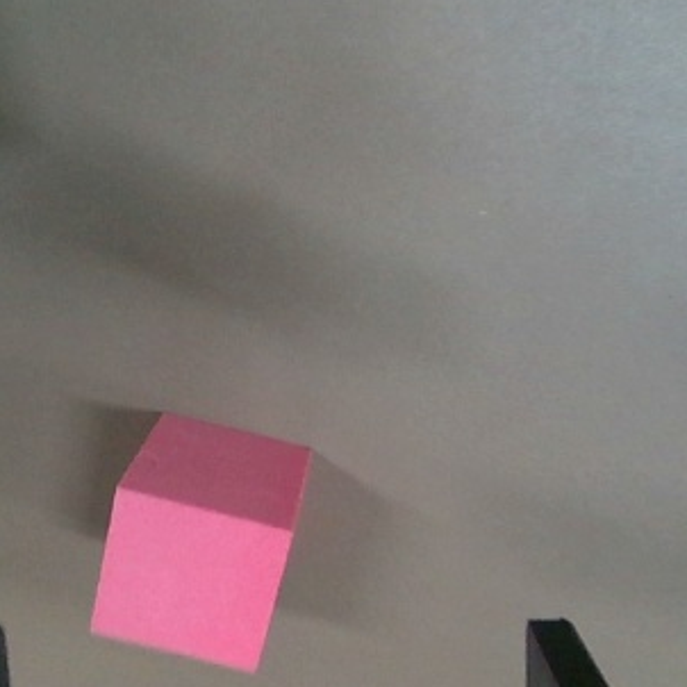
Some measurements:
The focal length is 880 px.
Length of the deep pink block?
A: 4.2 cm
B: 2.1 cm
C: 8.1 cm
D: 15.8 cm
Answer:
C: 8.1 cm
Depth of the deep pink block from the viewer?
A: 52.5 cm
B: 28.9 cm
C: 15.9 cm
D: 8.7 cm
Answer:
B: 28.9 cm
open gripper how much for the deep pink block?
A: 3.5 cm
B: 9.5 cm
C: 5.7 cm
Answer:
C: 5.7 cm
